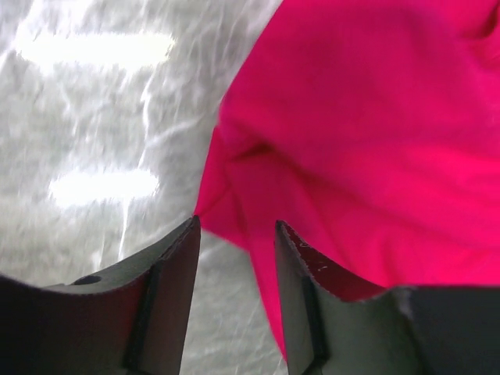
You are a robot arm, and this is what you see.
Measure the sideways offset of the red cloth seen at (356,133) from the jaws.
Right 2.5 in
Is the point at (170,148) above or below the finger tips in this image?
Above
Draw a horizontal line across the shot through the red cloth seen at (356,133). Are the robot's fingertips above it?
No
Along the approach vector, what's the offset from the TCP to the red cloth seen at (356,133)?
Approx. 1.9 in
